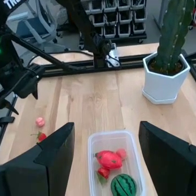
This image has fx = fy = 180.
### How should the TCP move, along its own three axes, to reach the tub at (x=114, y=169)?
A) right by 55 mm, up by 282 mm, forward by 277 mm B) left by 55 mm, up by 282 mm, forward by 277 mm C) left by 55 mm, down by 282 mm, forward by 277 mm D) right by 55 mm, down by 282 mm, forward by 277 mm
D

